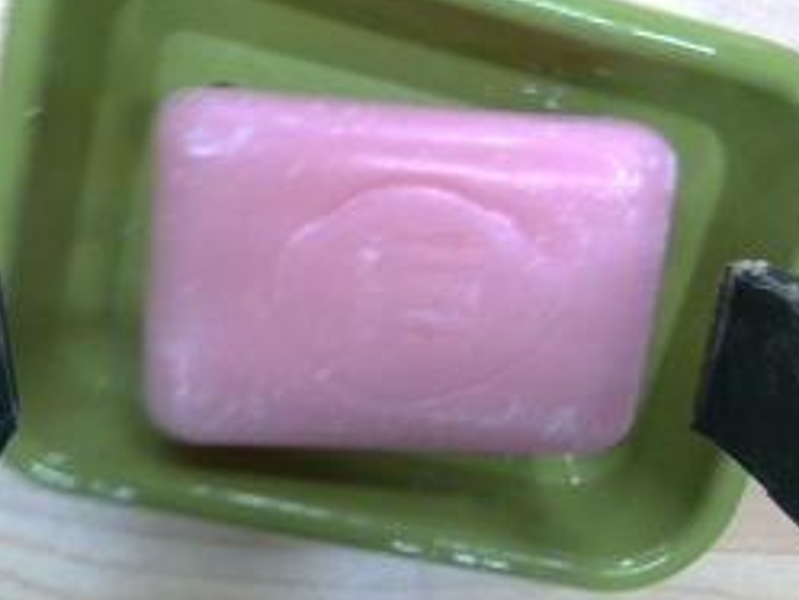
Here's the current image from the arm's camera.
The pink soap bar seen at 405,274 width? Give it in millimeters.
48 mm

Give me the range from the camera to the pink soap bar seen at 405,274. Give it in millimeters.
96 mm

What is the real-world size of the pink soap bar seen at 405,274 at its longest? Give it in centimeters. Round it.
7 cm

